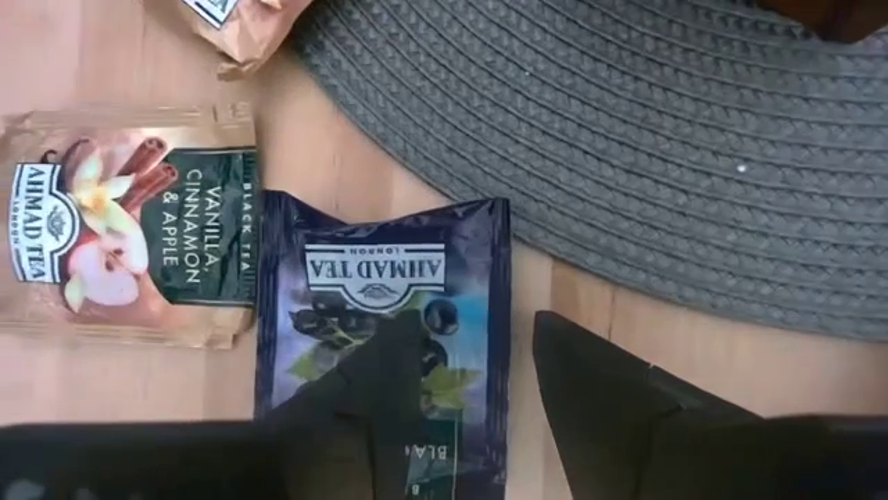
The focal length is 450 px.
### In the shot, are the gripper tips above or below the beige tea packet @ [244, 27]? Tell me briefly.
The gripper tips appear below the beige tea packet @ [244, 27] in the shot.

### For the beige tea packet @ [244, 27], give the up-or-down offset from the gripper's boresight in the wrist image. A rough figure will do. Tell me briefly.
Around 7 cm up, I think.

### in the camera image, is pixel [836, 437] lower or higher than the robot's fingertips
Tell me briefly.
Pixel [836, 437] is lower in the camera image.

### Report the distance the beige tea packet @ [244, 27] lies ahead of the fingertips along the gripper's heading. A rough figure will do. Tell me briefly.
I'd say 3 cm.

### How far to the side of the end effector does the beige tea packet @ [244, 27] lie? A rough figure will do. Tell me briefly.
Probably 6 cm left.

